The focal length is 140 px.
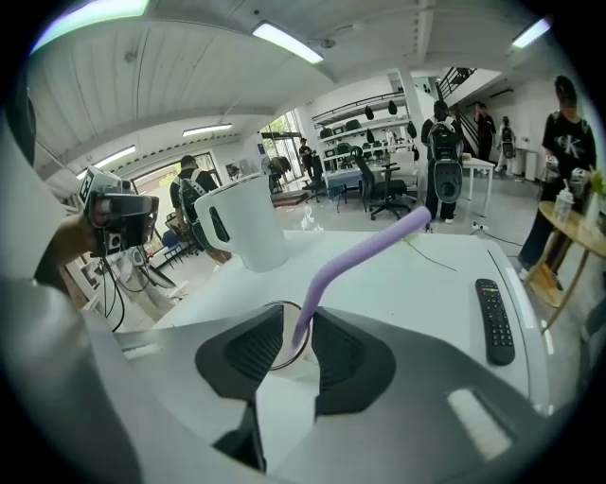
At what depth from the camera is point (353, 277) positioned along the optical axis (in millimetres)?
278

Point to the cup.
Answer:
(288, 320)

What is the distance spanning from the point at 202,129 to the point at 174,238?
2.609m

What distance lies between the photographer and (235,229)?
13.01 inches

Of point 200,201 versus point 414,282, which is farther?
point 200,201

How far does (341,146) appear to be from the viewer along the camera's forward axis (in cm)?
260.7

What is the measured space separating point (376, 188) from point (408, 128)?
1.329m

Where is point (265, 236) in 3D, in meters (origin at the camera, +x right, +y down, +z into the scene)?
(-0.089, -0.005, 0.350)

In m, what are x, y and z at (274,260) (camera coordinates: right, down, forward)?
(-0.073, 0.058, 0.376)

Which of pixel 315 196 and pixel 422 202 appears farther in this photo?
pixel 315 196

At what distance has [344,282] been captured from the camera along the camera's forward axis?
0.907 ft

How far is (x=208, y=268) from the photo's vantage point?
2.367 metres

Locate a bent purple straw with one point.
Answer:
(365, 249)

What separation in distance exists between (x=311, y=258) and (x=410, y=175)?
2.451m

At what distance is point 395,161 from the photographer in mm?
2069

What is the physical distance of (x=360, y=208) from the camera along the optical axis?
2.469 meters

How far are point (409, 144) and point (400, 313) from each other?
2959 millimetres

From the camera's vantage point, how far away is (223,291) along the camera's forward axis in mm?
351
